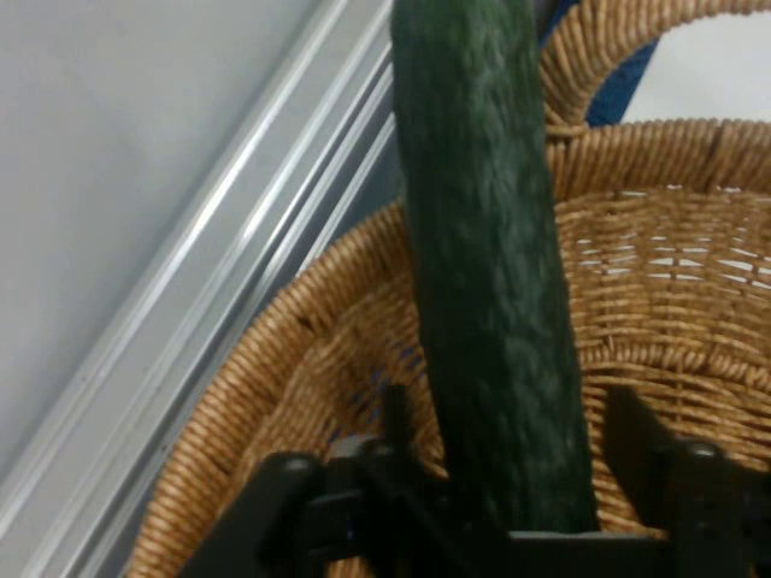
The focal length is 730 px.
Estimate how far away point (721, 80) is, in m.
0.32
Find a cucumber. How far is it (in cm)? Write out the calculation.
Pixel: (490, 288)
Opposite edges: (414, 275), (559, 257)
Span in pixels = sqrt((559 - 414)**2 + (275 - 257)**2) = 146 px
Physical span ~ 3.3 cm
Distance = focal length * physical span / span in pixels = 730 * 3.3 / 146 = 16.5 cm
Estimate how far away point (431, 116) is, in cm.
16.0
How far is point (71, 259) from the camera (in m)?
0.32
